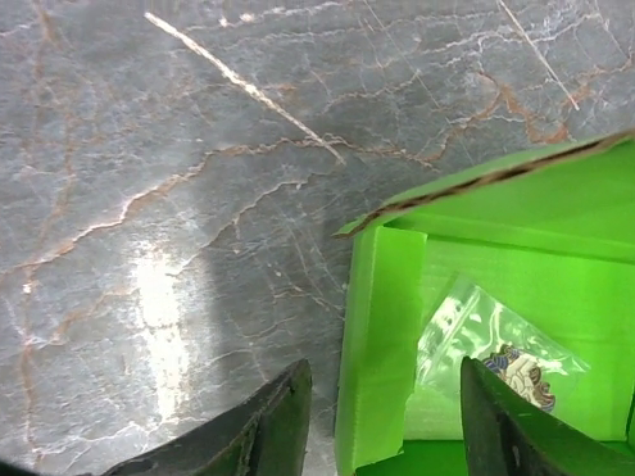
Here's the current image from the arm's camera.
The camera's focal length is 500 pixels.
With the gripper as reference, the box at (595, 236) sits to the right.
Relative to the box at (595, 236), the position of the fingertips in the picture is lower.
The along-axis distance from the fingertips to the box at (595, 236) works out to 3.4 centimeters.
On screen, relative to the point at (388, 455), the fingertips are higher.
